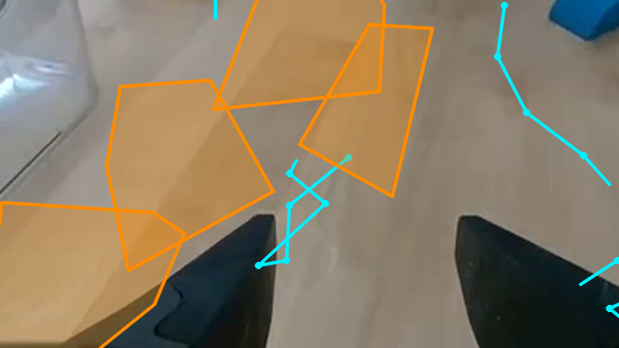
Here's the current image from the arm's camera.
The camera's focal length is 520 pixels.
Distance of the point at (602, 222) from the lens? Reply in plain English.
20.3 centimetres from the camera.
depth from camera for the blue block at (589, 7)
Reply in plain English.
Close to 28.2 centimetres.
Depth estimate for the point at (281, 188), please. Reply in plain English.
22.0 centimetres, roughly.
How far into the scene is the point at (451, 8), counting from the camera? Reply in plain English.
I'd estimate 31.3 centimetres.
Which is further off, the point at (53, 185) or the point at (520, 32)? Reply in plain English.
The point at (520, 32) is further away.
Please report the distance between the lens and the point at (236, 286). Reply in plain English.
The depth is 7.6 centimetres.
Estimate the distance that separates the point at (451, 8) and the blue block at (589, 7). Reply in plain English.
Estimated: 7.6 centimetres.
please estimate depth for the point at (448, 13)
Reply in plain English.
That's 30.9 centimetres.
